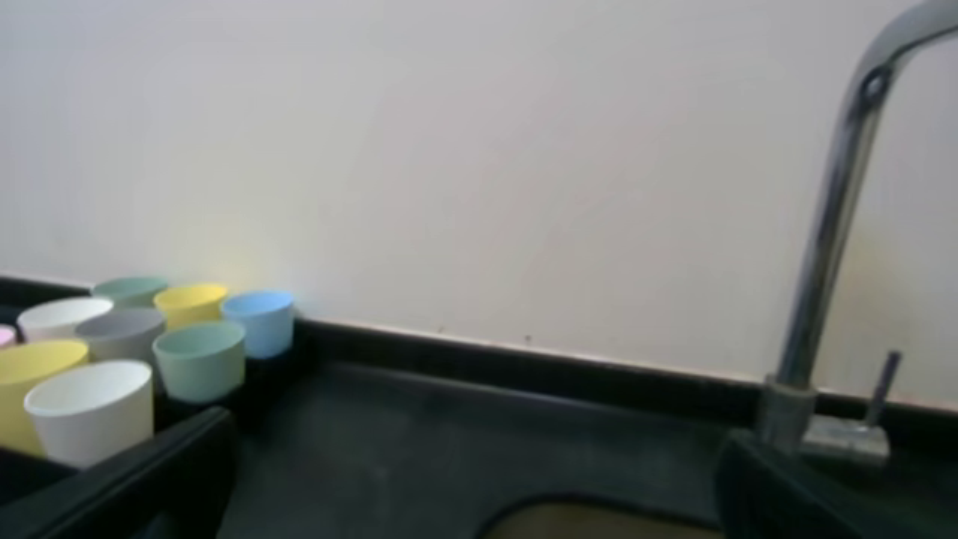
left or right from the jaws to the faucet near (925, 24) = right
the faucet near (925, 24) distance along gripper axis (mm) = 244
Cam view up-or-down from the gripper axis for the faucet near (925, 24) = up
